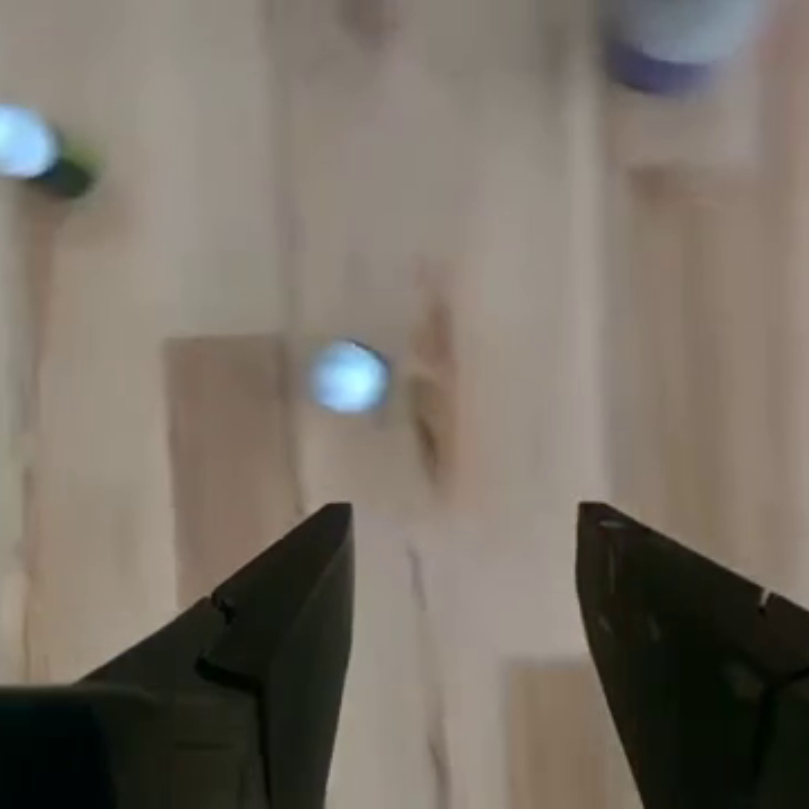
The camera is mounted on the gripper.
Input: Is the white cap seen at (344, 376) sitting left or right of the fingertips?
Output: left
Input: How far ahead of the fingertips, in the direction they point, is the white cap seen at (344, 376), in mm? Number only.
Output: 76
